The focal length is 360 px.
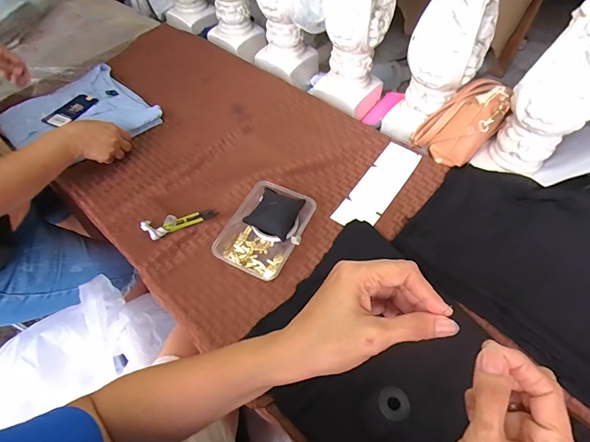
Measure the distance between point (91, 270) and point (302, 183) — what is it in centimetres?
51.2

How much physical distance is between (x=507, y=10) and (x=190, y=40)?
86.9cm

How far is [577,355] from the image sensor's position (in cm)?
50.8

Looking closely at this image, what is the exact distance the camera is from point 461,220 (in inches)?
25.02

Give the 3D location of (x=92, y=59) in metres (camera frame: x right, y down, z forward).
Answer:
(-0.564, -0.449, 0.982)

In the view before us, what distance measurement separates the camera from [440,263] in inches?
23.26

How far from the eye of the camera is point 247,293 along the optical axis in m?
0.582

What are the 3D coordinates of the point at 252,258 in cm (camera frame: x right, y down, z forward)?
(-7.2, 6.3, 60.5)

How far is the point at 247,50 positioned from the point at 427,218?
2.366 ft

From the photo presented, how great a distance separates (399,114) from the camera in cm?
82.2

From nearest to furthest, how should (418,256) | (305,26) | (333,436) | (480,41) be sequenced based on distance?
(333,436) < (418,256) < (480,41) < (305,26)

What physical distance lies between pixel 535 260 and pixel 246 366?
0.535m

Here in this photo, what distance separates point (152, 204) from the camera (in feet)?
2.150

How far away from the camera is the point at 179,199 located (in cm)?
67.9

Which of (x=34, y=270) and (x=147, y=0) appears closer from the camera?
(x=34, y=270)

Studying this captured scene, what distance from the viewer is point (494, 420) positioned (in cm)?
23.1

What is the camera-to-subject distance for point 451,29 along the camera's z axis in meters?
0.625

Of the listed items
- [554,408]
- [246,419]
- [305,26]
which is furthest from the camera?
[246,419]

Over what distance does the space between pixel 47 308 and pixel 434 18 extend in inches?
37.76

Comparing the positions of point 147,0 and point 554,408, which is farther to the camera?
point 147,0

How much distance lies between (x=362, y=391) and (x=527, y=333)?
10.18 inches

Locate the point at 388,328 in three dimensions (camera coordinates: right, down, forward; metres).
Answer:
(0.068, 0.079, 0.266)

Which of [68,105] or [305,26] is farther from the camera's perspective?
[305,26]
